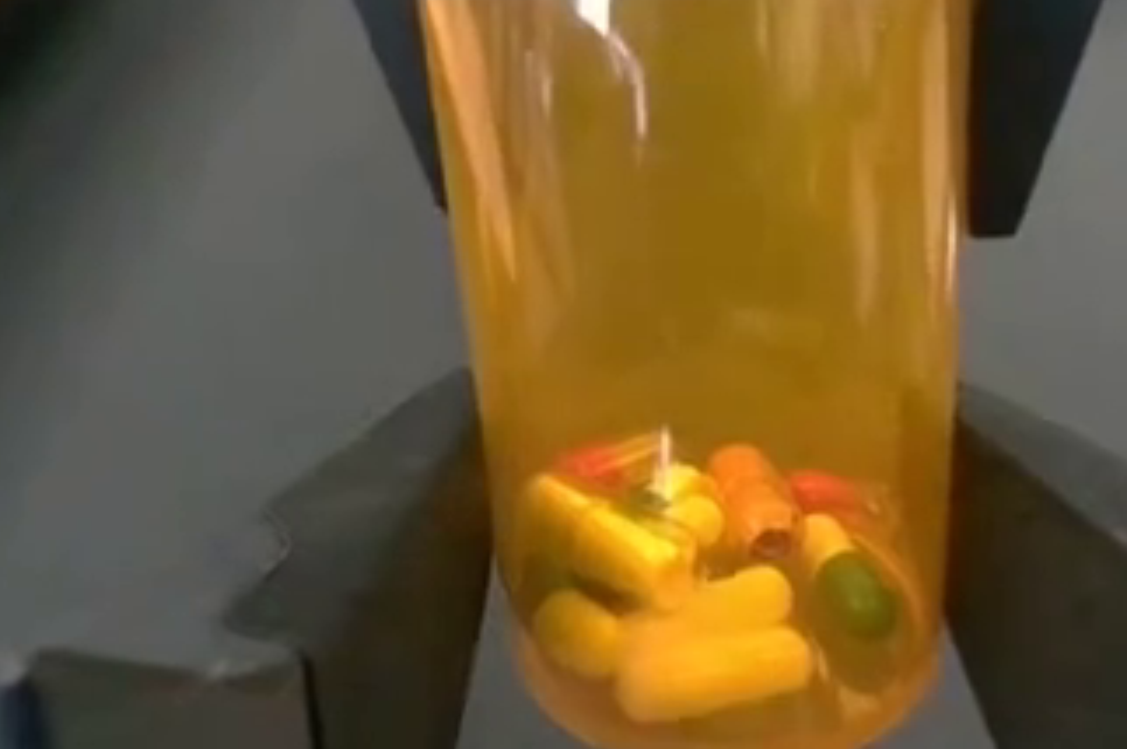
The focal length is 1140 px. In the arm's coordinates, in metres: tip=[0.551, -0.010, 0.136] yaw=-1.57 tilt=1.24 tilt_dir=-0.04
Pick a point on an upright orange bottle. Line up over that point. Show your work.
Upright orange bottle: pixel (722, 337)
Spot straight below the gripper: (710, 417)
Error right in the image ≈ -0.004 m
Error up in the image ≈ -0.018 m (measured in the arm's xy plane; from this camera angle, the point appears above the landing spot)
Image right, in the arm's axes = (cos(yaw), sin(yaw)) = (cos(-1.57), sin(-1.57)) = (0.001, -1.000)
Image up, in the arm's axes = (-sin(yaw), cos(yaw)) = (1.000, 0.001)
Move = error right × image right + error up × image up = -0.004 × (0.001, -1.000) + (-0.018) × (1.000, 0.001) = (-0.018, 0.004) m
Goal = tip + move = (0.551, -0.010) + (-0.018, 0.004) = (0.533, -0.006) m
Distance to move = √((-0.018)² + 0.004²) = 0.018 m
Already lined up (within 0.02 m)? 0.018 < 0.02, so yes
